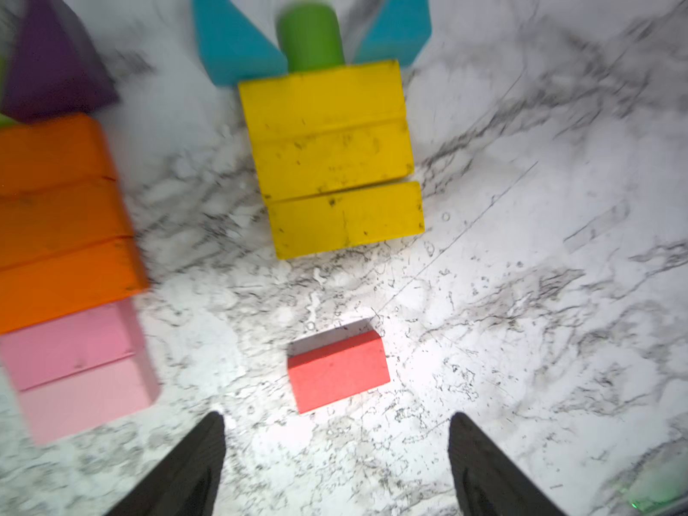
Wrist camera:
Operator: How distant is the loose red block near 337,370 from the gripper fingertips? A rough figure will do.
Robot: 8 cm
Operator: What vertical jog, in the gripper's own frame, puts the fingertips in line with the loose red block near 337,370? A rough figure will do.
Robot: down by 5 cm
